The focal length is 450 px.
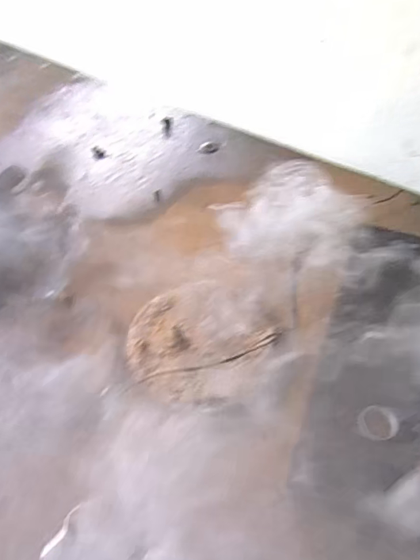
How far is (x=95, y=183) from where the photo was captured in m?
1.286

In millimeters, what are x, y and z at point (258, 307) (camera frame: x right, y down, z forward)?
(101, 57, 942)

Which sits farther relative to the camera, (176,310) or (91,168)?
(91,168)

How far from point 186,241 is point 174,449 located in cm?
52.6

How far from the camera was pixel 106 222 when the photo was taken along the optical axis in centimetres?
115.7

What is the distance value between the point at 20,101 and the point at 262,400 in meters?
1.433

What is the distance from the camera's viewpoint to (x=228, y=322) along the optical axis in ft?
3.000

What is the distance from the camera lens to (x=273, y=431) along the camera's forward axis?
75.2 cm

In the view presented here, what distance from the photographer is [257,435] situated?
29.91 inches

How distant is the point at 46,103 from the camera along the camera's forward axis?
160.9cm

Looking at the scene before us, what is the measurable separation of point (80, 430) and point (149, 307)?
0.280 m

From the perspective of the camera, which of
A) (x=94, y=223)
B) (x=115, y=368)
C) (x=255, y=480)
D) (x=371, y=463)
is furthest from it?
(x=94, y=223)

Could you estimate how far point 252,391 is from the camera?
79.8 cm

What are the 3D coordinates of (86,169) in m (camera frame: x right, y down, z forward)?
(-0.376, -0.336, 1.362)

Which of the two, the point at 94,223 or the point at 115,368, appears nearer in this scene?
the point at 115,368

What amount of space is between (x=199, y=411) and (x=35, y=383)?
0.305 meters

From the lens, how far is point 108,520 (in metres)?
0.743

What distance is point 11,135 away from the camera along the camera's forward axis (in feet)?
4.866

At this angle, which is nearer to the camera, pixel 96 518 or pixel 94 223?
pixel 96 518

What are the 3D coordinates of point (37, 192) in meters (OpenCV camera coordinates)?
(-0.502, -0.255, 1.303)

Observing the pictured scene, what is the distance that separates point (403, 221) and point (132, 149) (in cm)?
83.2

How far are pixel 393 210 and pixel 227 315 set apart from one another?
608mm

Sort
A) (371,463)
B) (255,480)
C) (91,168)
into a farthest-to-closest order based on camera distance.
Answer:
(91,168)
(255,480)
(371,463)
